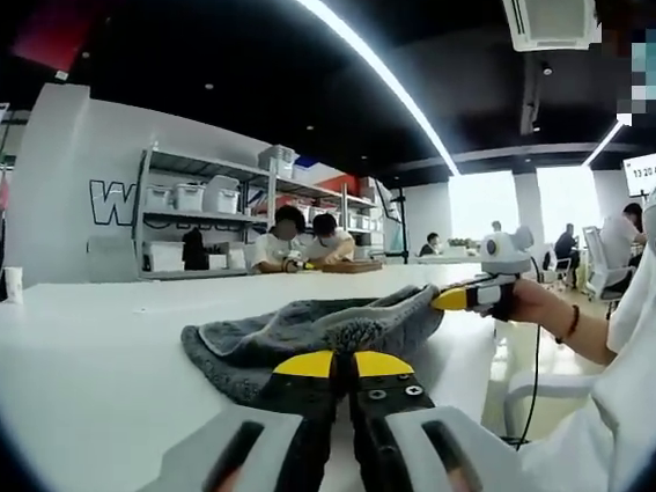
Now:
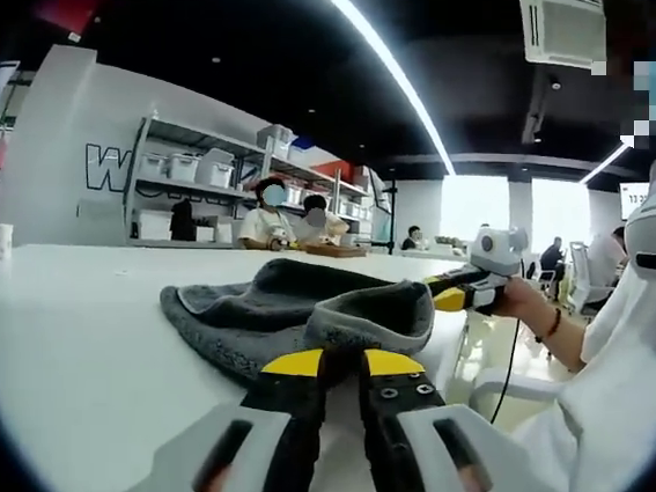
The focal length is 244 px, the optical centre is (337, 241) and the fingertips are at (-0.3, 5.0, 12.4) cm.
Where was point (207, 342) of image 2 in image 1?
[235, 382]
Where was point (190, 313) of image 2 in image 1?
[215, 355]
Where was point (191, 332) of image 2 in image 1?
[218, 375]
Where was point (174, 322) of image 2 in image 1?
[198, 364]
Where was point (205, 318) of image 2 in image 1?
[231, 360]
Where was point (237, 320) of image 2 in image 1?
[265, 359]
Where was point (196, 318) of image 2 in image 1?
[222, 361]
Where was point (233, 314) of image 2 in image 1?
[260, 353]
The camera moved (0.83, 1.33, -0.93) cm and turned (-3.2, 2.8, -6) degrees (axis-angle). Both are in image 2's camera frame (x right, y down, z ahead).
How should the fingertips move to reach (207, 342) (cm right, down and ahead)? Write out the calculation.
In image 1: (235, 382)
Lens distortion: too large to triangulate
Depth ≈ 17.9 cm
Right of the camera ≈ -11.4 cm
Down from the camera ≈ 8.8 cm
Offset = (right, down, depth) - fingertips = (-11.4, 8.8, 17.9) - (-0.3, 5.0, 12.4) = (-11.1, 3.8, 5.5) cm
Between the fingers? no
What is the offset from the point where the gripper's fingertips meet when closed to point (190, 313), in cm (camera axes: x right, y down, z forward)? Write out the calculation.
In image 1: (215, 355)
Lens distortion: too large to triangulate
Depth ≈ 23.4 cm
Right of the camera ≈ -16.9 cm
Down from the camera ≈ 8.1 cm
Offset = (right, down, depth) - fingertips = (-16.9, 8.1, 23.4) - (-0.3, 5.0, 12.4) = (-16.6, 3.1, 11.0) cm
Between the fingers? no
